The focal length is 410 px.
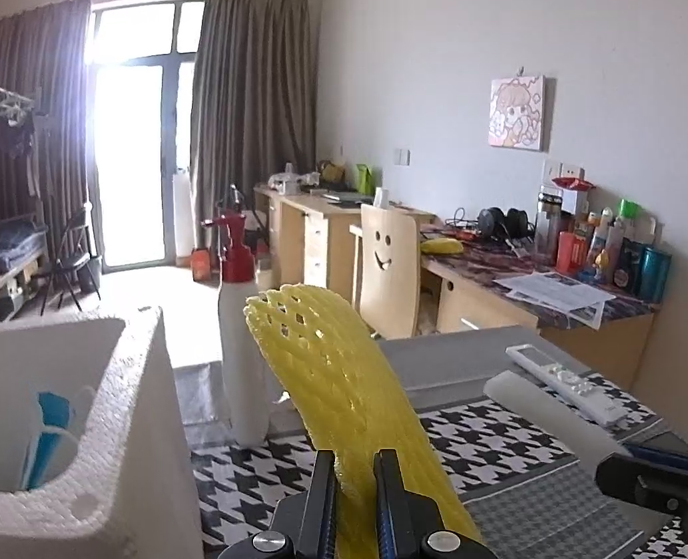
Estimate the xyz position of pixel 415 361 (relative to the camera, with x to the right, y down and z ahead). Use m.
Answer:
(0.092, 0.102, 0.509)

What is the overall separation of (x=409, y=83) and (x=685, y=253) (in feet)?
5.661

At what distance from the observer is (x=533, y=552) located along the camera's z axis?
0.740 ft

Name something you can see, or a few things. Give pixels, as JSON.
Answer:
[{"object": "yellow foam mesh sleeve", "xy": [345, 385]}]

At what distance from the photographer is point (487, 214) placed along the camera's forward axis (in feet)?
4.357

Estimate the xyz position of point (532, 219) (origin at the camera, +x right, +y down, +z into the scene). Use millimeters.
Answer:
(694, -248, 1414)

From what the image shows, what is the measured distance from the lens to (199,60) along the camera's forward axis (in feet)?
10.226

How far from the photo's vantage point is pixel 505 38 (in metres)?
1.404

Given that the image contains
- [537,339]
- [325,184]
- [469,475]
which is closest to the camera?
[469,475]

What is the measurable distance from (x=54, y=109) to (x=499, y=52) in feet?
11.139

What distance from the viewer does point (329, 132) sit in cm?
333.7

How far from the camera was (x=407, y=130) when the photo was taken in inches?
86.77

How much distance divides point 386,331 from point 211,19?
132.12 inches

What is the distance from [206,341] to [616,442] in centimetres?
228.5

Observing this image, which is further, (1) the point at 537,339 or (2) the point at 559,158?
(2) the point at 559,158

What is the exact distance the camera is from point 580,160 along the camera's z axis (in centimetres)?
117.8

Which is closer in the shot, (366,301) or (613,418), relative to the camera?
(613,418)

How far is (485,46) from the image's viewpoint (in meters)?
1.529
